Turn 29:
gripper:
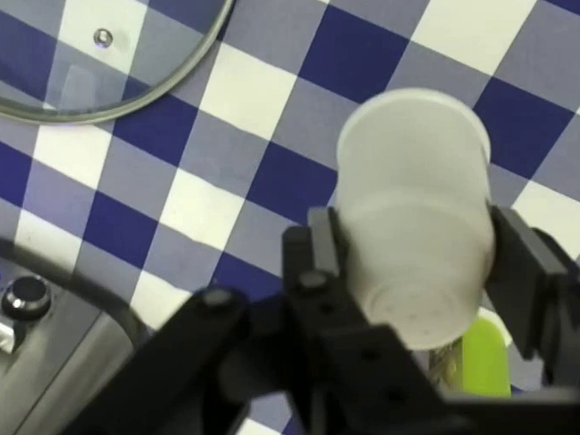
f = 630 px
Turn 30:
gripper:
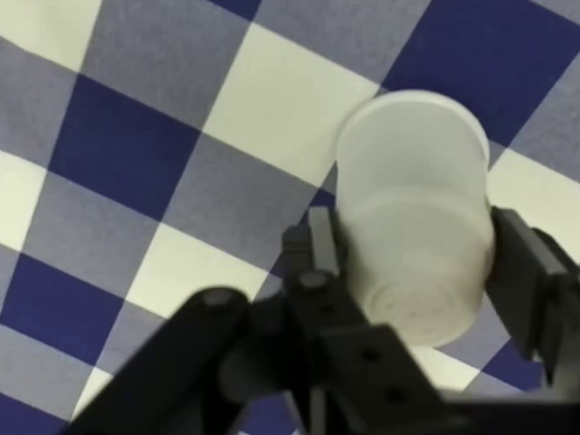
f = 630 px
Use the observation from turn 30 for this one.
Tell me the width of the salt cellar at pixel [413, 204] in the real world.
0.037 meters

